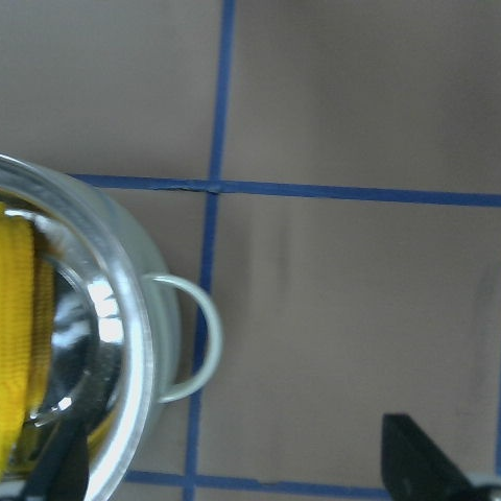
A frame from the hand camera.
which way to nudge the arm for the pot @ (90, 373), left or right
I'd say left.
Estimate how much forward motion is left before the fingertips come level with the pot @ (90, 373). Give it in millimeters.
Estimated 170 mm.
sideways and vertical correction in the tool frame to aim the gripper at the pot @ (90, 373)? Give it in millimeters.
Move the gripper 86 mm left and 44 mm down.
